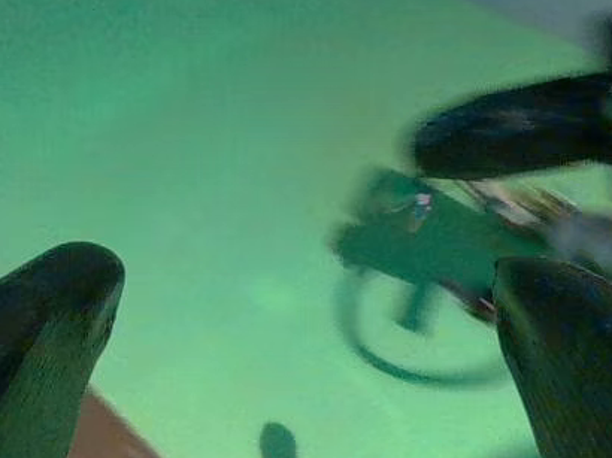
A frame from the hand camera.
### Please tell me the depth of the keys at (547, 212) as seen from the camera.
about 0.335 meters

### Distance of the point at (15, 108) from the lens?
about 0.351 meters

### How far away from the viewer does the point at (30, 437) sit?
about 0.068 meters

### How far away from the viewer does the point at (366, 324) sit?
about 0.279 meters

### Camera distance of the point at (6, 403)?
about 0.061 meters

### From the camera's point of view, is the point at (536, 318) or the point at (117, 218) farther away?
the point at (117, 218)

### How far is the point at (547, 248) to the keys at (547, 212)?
about 0.023 meters

